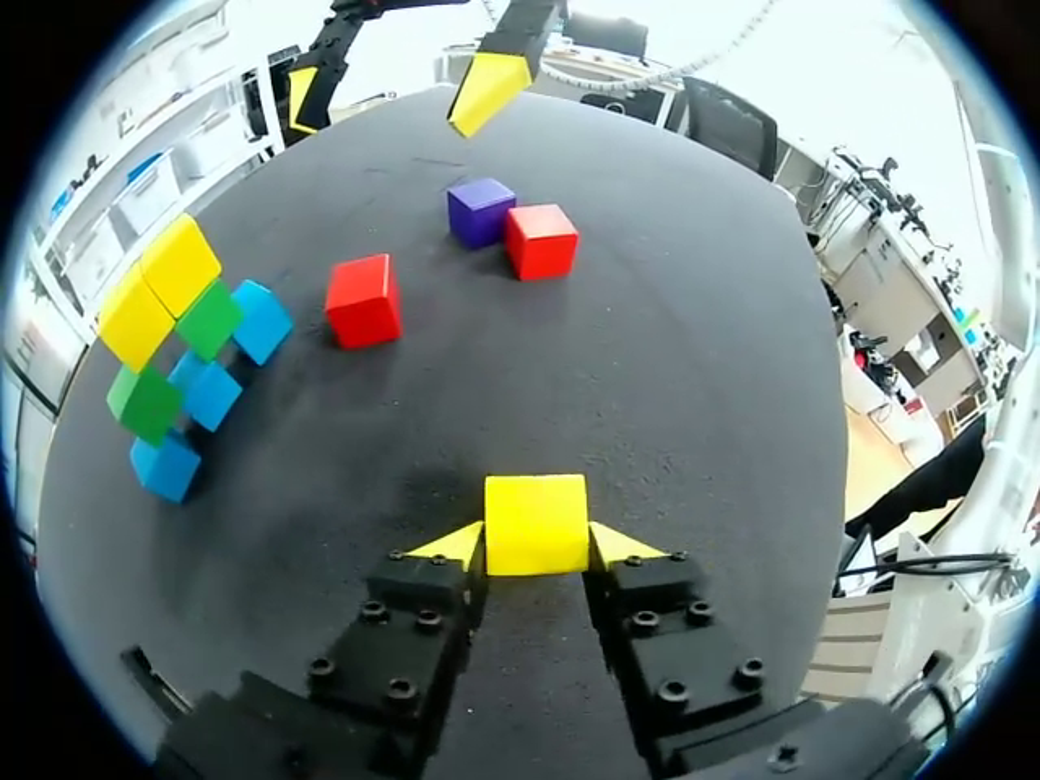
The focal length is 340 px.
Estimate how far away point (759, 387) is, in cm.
16.9
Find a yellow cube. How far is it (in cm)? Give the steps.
Position in the image: (537, 515)
Edges: (484, 526), (587, 523)
Span in pixels = √((587 - 484)² + (526 - 523)²) = 103 px
True span ≈ 3.0 cm
Distance = focal length × true span / span in pixels = 340 × 3.0 / 103 = 9.9 cm
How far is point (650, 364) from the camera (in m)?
0.166
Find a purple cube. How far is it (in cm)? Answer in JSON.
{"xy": [478, 203], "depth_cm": 16.7}
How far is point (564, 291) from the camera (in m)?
0.183
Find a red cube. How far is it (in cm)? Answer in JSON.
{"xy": [363, 299], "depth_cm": 12.9}
